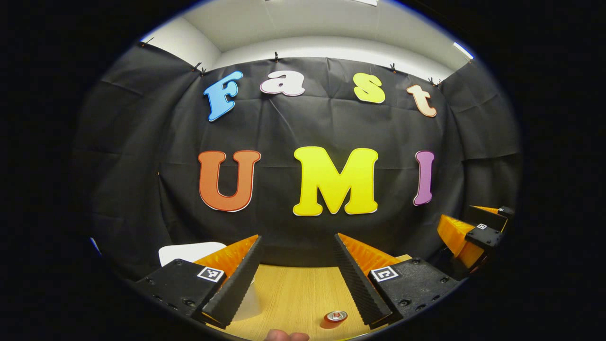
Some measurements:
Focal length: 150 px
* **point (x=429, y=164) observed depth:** 518 millimeters
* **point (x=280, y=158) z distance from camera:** 557 millimeters
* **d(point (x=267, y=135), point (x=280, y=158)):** 124 millimeters
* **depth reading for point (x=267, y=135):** 574 millimeters
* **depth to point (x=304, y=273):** 523 millimeters
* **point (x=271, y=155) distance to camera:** 561 millimeters
